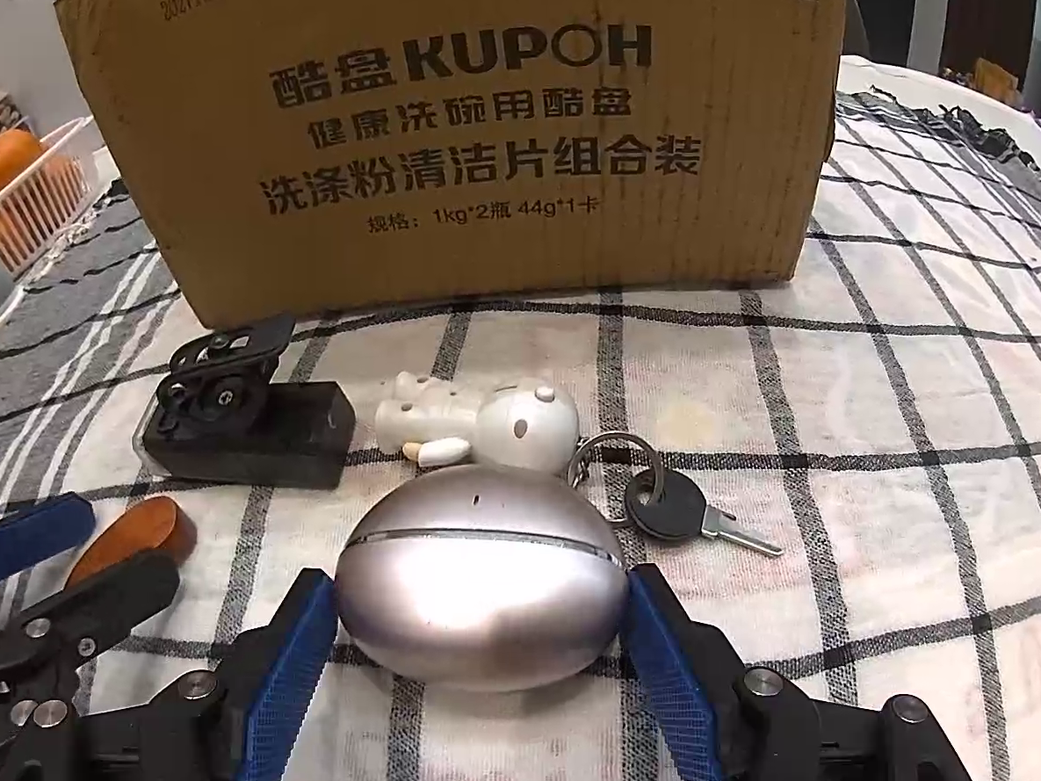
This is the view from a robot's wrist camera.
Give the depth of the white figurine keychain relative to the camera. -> Looks like 12.4cm.
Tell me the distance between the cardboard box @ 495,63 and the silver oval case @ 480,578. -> 12.4cm or so.
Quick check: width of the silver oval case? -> Something like 6.0cm.
